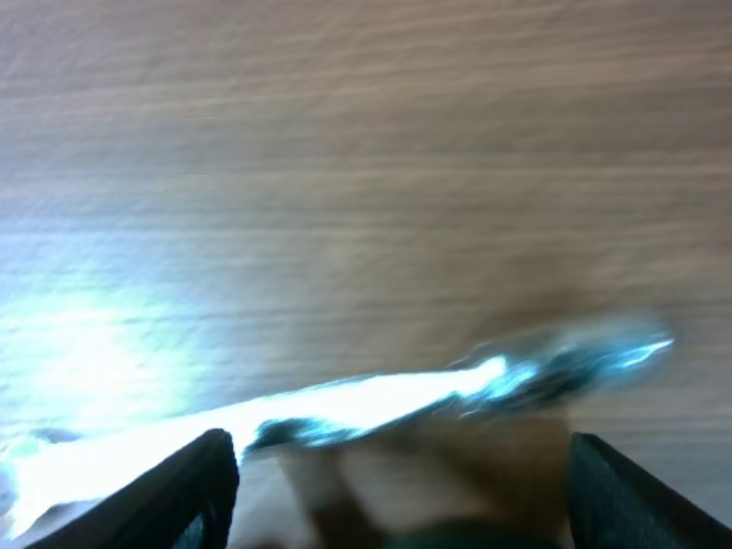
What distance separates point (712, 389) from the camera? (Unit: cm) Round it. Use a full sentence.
Point (712, 389) has a depth from the camera of 9 cm.
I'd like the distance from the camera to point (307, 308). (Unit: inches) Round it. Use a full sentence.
From where the picture was taken, point (307, 308) is about 4 in away.
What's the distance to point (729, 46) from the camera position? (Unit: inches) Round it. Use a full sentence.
Point (729, 46) has a depth from the camera of 4 in.
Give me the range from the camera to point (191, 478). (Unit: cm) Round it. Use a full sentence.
Point (191, 478) is at a depth of 8 cm.
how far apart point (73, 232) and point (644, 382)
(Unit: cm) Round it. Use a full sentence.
The distance separating point (73, 232) and point (644, 382) is roughly 14 cm.
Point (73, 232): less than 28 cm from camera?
Yes
